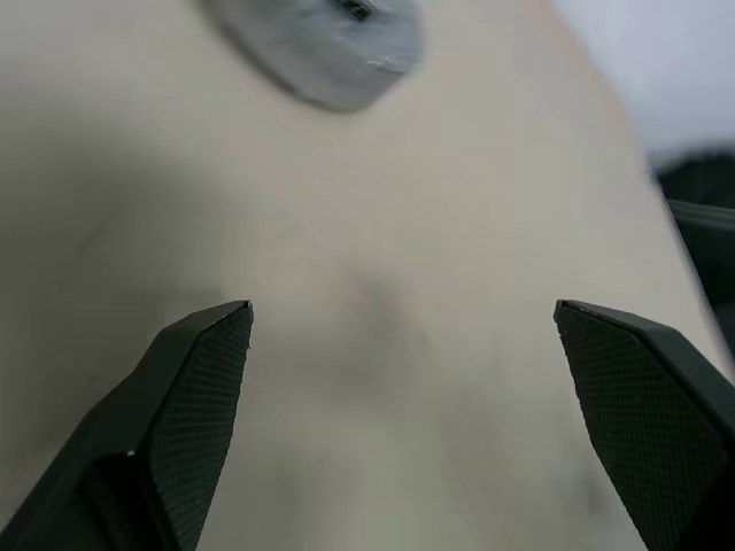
Comparing the lid at pixel <327, 45> with the spot at <604, 366>, the object at greater depth is the lid at pixel <327, 45>.
Looking at the spot at <337, 295> and the spot at <629, 452>, the one further back is the spot at <337, 295>.
As the crow flies, the spot at <604, 366> to the spot at <335, 39> is 0.13 m.
The scene depth at the spot at <632, 336> is 0.07 m.
The real-world distance between the spot at <573, 336> and the lid at pixel <327, 45> is approximately 0.12 m.
Seen from the camera, the spot at <573, 336> lies at a depth of 0.10 m.
Between the spot at <691, 161> and the spot at <335, 39>, the one that comes first in depth is the spot at <335, 39>.
The distance of the spot at <691, 161> from the spot at <629, 452> is about 0.99 m.
